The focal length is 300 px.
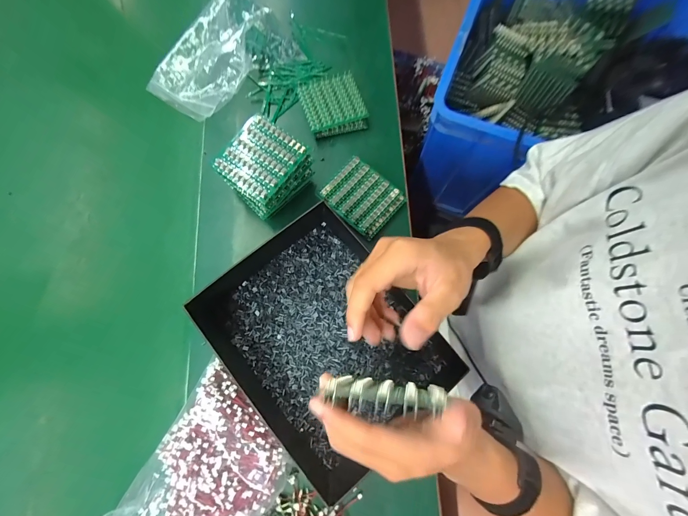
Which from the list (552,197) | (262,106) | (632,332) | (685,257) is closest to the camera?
(685,257)

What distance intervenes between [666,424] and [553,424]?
4.00 inches

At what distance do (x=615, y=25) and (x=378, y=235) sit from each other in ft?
2.787

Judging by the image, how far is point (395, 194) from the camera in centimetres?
40.2

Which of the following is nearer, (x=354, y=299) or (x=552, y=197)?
(x=354, y=299)

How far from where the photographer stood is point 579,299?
0.242 meters

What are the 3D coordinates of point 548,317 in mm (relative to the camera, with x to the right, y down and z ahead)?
(190, 56, 274)

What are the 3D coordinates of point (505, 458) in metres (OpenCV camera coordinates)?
(0.136, 0.169, 0.249)

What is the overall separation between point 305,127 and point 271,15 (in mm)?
208

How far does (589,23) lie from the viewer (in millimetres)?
679

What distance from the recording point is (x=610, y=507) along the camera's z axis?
0.231 meters

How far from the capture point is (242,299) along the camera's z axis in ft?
1.141

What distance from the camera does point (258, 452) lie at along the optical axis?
304 mm

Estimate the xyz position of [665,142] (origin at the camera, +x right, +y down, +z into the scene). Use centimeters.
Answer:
(24.1, -8.7, 22.1)

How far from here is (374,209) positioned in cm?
40.2

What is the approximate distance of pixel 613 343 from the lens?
0.718 ft

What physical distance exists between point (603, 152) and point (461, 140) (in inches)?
12.73

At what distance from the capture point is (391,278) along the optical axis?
215 mm

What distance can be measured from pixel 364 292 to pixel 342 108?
333 mm

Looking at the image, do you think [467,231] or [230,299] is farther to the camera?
[230,299]

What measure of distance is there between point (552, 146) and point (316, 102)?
31.7cm

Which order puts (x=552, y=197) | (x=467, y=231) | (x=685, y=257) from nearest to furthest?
(x=685, y=257) < (x=467, y=231) < (x=552, y=197)

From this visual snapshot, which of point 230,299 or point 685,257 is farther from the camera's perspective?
point 230,299
